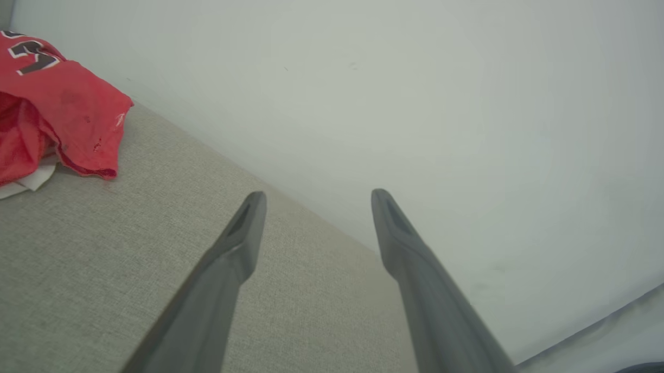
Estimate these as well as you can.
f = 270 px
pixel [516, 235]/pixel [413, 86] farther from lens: pixel [516, 235]
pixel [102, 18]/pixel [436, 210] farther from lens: pixel [436, 210]
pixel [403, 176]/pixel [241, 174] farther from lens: pixel [403, 176]
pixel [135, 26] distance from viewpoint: 51.9cm
